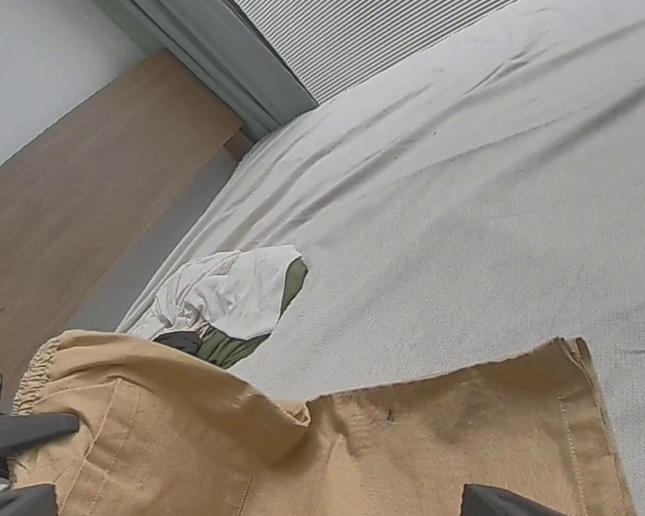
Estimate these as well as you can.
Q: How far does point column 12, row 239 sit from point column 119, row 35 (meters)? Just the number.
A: 0.828
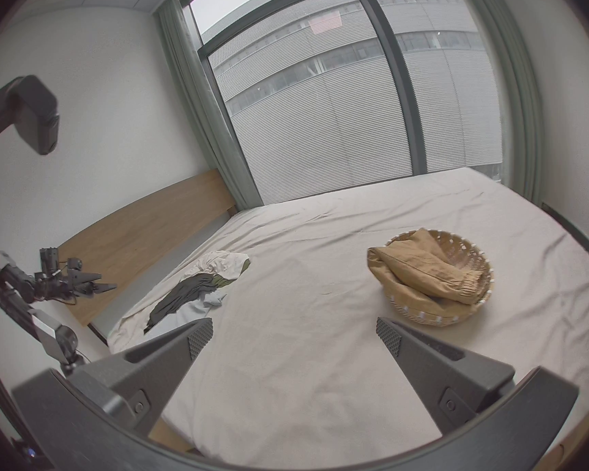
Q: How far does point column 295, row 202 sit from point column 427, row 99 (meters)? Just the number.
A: 1.193
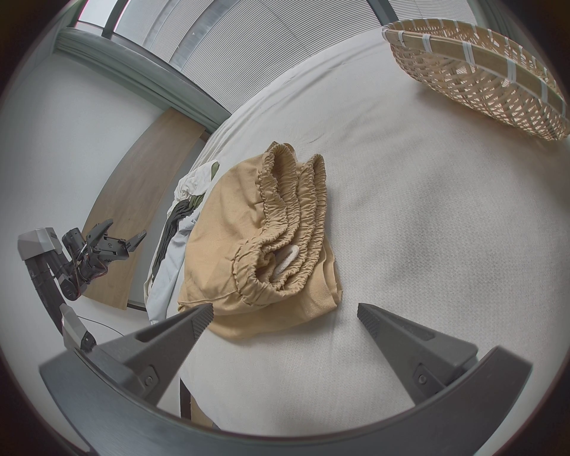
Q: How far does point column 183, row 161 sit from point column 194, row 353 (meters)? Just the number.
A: 1.224
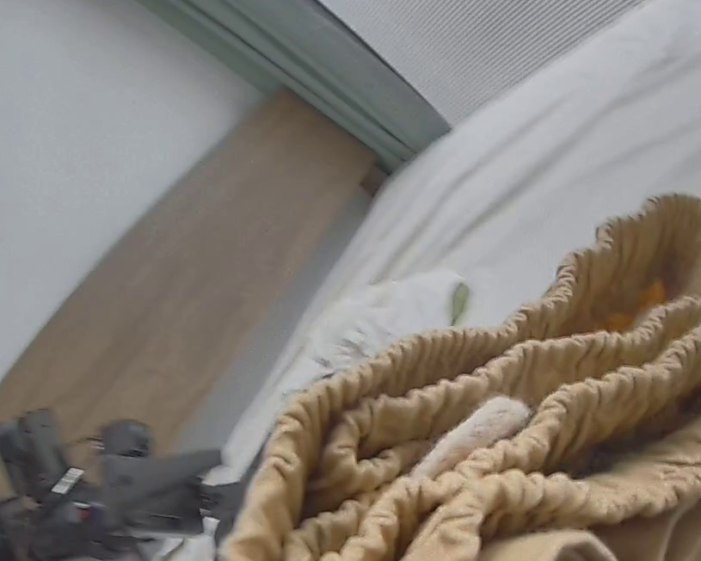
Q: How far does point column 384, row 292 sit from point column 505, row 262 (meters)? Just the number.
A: 0.184
